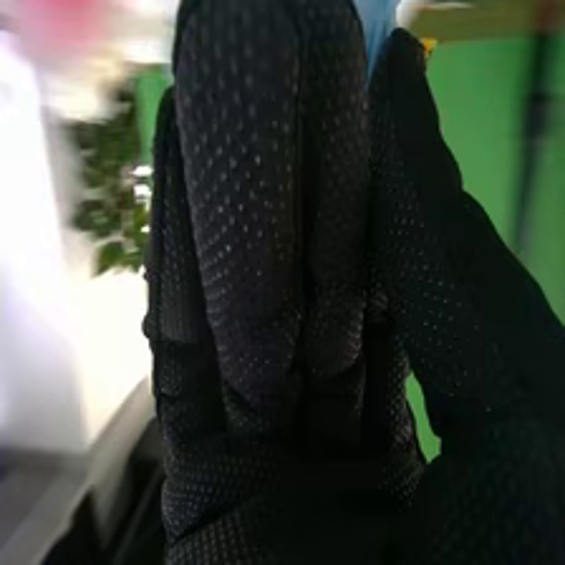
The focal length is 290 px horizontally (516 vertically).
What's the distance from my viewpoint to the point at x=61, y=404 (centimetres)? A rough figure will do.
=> 258 centimetres.
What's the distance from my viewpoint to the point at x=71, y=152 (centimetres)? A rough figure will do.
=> 232 centimetres.
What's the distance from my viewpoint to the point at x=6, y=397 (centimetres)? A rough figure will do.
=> 259 centimetres.
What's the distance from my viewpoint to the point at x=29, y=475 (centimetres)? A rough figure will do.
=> 270 centimetres.
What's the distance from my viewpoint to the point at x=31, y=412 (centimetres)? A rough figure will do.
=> 260 centimetres.
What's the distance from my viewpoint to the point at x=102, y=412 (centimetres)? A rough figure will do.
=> 281 centimetres.
